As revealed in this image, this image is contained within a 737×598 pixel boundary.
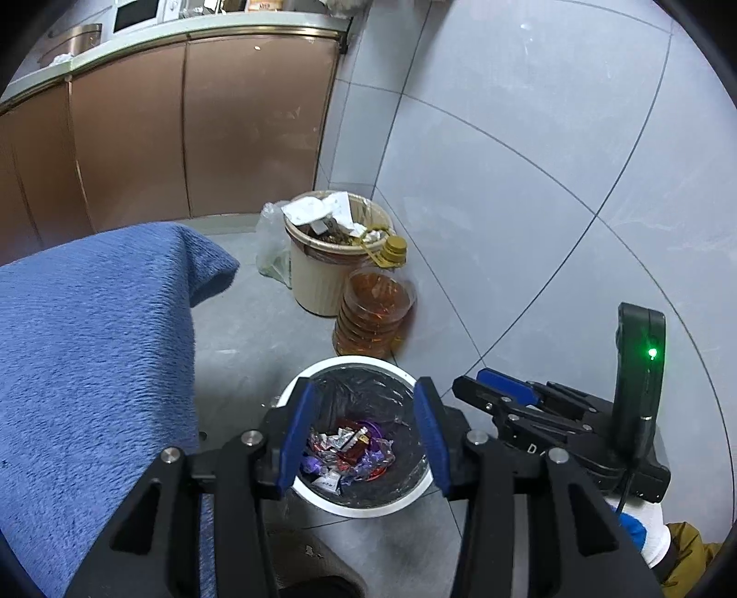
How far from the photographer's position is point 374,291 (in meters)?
0.617

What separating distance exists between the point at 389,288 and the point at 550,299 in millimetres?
376

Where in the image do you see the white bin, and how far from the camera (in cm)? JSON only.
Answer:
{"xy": [359, 504], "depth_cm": 31.0}

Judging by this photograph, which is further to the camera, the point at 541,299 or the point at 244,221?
the point at 244,221

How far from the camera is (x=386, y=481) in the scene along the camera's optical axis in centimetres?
41.0

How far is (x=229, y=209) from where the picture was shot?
0.874 metres

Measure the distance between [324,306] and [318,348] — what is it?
115mm

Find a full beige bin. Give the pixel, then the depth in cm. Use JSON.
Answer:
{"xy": [318, 276], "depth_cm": 66.7}

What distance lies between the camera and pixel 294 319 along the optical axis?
783 millimetres

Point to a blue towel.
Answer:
[92, 350]

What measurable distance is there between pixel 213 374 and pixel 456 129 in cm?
75.8

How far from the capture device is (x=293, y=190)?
0.903 m

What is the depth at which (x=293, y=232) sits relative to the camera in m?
0.592

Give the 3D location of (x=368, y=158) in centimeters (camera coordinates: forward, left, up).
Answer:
(70.9, -1.1, 41.9)

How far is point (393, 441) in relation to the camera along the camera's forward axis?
0.495 meters

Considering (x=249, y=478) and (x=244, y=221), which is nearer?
(x=249, y=478)

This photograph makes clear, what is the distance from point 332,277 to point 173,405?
51.7cm

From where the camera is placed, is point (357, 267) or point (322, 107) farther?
point (322, 107)

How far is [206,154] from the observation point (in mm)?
682

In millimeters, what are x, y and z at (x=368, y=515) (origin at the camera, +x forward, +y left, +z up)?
(286, -4, -259)
